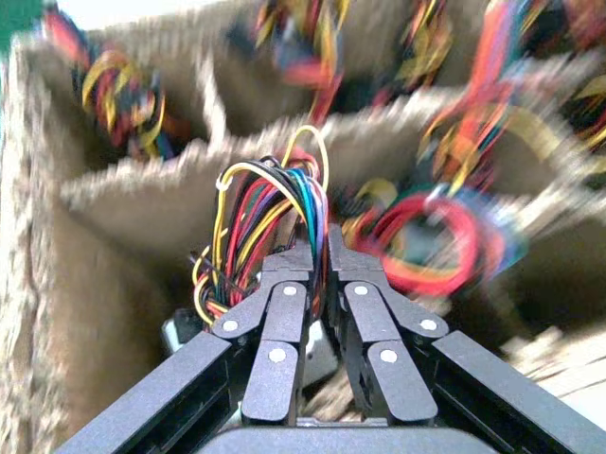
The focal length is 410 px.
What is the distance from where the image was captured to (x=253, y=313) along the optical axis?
103mm

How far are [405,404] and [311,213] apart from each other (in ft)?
0.26

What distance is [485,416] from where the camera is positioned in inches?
3.26

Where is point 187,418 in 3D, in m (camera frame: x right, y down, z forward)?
(-0.023, 0.038, 0.081)

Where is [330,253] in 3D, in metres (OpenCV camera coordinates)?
(0.009, 0.008, 0.132)

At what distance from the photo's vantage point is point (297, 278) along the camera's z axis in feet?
0.39

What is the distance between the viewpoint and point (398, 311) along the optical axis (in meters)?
0.10

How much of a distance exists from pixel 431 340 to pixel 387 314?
0.46 inches

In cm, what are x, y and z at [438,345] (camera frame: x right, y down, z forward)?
(3.0, 2.6, 9.1)

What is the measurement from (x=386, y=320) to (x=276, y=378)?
3.2 cm

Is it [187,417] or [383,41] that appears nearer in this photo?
[187,417]

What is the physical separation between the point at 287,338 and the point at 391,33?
0.26 meters

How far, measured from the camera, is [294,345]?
0.300ft

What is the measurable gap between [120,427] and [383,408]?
1.84 inches

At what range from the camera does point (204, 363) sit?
84 millimetres

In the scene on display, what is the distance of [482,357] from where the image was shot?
0.286 ft

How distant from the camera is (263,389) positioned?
78 mm

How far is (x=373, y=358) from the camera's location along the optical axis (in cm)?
8.5
